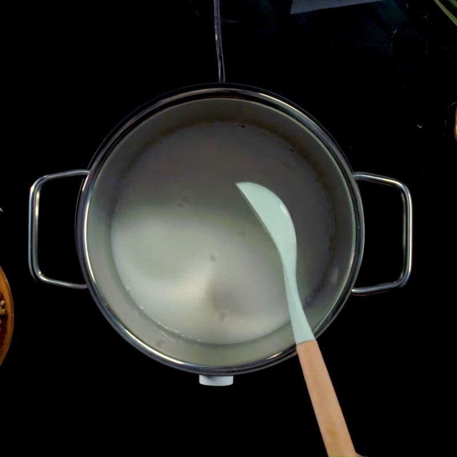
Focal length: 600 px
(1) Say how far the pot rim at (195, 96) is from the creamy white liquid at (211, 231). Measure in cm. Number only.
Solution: 11.5
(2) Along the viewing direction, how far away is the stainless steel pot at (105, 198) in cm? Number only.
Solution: 50.6
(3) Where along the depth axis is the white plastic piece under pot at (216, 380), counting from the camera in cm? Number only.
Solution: 49.1
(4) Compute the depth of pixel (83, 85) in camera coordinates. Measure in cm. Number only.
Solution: 54.0
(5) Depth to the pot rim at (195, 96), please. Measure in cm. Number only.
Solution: 48.5
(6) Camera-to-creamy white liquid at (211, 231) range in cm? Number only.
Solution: 52.2
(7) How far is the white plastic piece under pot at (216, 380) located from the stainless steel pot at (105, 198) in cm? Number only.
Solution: 17.6
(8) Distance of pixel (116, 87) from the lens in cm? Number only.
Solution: 54.0
